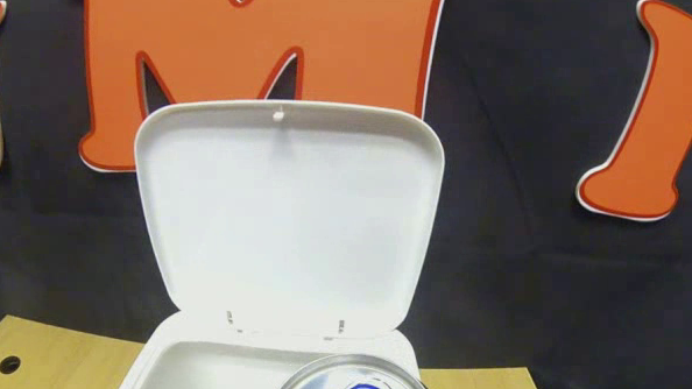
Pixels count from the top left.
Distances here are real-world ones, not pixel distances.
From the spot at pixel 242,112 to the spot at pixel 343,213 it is 9.1 centimetres.
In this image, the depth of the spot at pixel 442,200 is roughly 34.3 centimetres.
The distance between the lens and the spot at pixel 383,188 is 22.0 centimetres.
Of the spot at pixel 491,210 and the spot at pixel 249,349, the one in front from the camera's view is the spot at pixel 249,349.
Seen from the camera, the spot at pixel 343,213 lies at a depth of 22.9 centimetres.
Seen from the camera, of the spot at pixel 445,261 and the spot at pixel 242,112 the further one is the spot at pixel 445,261.
